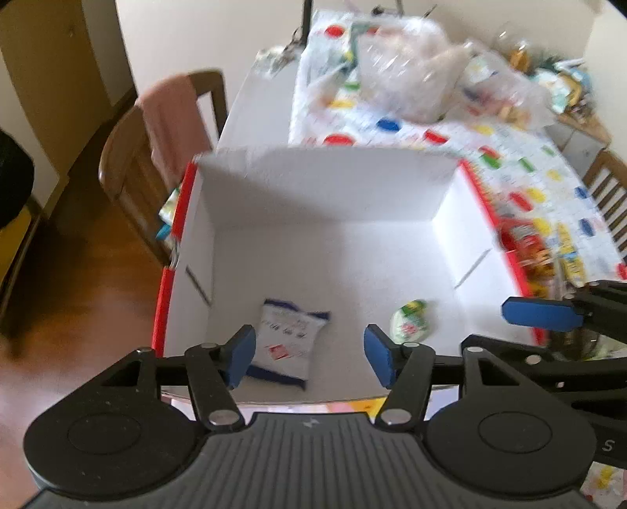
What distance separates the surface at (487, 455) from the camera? 0.042 meters
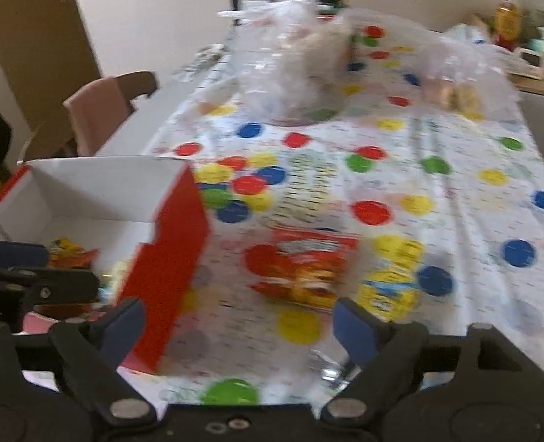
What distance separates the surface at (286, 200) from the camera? 0.488 meters
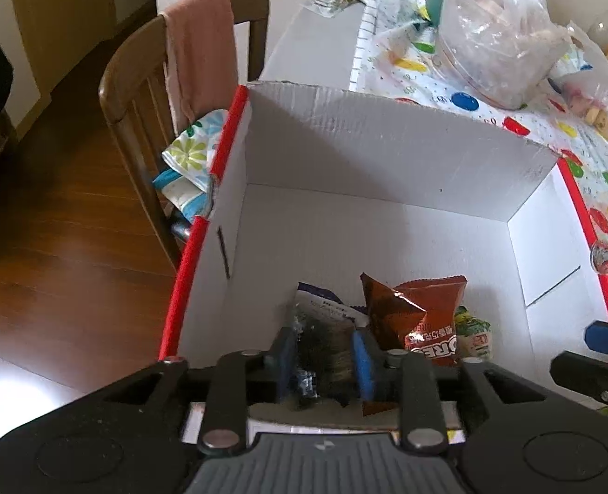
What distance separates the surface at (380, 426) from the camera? 0.214 meters
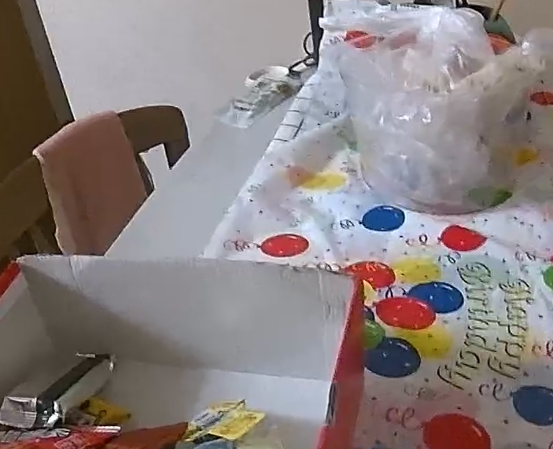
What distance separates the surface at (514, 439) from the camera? 0.381 meters
